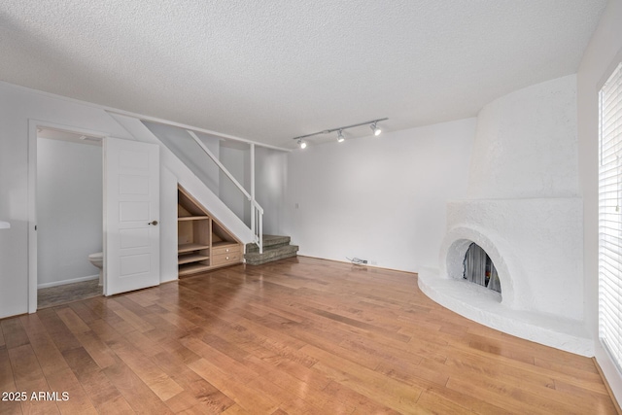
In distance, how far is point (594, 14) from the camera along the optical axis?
177 cm

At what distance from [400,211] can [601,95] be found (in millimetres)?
2816

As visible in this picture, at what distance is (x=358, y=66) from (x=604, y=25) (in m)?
1.72

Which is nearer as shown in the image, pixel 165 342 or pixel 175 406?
pixel 175 406

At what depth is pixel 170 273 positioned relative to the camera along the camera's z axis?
412cm

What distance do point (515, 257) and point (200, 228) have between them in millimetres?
4962

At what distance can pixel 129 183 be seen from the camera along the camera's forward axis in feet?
11.7

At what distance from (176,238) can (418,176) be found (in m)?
4.13

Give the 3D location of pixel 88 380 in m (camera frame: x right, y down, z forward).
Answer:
(-1.52, 1.18, 1.75)

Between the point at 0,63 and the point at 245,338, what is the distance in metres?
3.42

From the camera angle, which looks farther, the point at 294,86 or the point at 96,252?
the point at 96,252

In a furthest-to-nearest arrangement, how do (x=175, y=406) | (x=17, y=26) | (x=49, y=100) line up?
(x=49, y=100) > (x=17, y=26) > (x=175, y=406)

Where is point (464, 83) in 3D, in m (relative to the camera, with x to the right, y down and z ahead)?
(1.66, -1.35, 2.78)

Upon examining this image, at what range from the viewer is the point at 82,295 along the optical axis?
3465mm

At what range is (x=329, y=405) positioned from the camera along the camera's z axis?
5.00ft

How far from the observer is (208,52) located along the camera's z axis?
7.30ft

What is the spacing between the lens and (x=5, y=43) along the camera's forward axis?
209cm

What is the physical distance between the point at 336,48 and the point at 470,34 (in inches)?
40.6

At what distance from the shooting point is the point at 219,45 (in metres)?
2.11

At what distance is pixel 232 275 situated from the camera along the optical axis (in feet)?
14.5

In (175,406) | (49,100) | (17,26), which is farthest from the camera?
(49,100)

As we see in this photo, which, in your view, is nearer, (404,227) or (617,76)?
(617,76)

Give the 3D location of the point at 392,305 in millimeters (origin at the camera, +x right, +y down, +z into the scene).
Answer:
(963, 1165, 3049)
